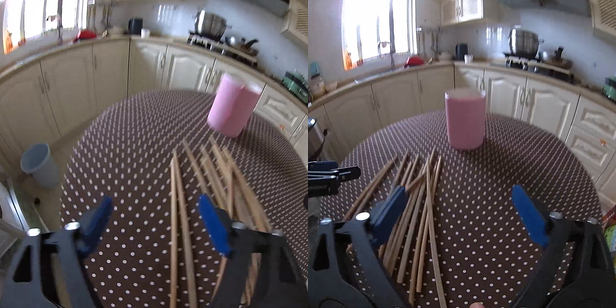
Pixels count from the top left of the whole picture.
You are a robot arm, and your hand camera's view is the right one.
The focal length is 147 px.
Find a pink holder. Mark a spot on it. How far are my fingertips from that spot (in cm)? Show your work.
Where the fingertips would meet: pixel (460, 188), depth ≈ 12.9 cm
Pink holder: pixel (465, 120), depth ≈ 27.2 cm
Ahead = object depth - fingertip depth = 27.2 - 12.9 = 14.3 cm
Right of the fingertips ≈ 1.2 cm
Down from the fingertips ≈ -8.6 cm
Distance = √(ahead² + right² + down²) = √(14.3² + 1.2² + (-8.6)²) = 16.7 cm
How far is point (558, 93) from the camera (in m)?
0.769
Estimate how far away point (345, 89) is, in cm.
79.3
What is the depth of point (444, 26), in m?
1.489
